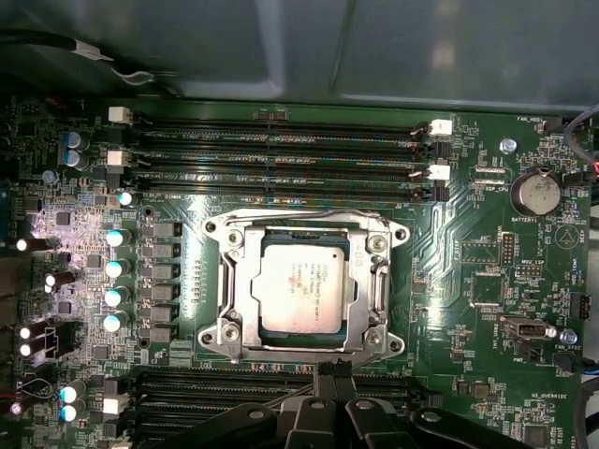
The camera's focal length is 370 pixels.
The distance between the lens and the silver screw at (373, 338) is 7.1 inches.
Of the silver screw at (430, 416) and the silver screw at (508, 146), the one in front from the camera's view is the silver screw at (430, 416).
